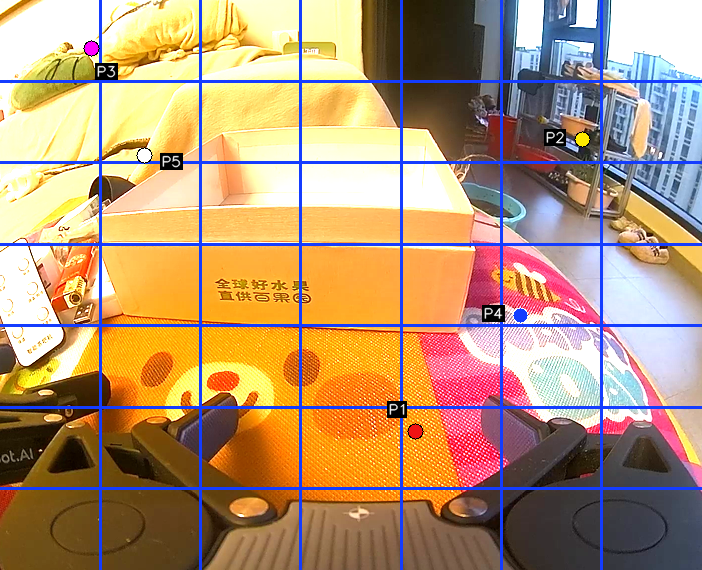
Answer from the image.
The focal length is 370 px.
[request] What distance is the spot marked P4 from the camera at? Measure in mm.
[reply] 203
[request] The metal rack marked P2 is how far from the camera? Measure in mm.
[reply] 1713
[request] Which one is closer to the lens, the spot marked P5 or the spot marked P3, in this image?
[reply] spot marked P5
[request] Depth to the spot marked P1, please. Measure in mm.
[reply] 142
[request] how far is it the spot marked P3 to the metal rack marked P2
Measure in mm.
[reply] 2323
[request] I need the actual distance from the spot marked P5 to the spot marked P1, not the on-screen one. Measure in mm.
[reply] 489
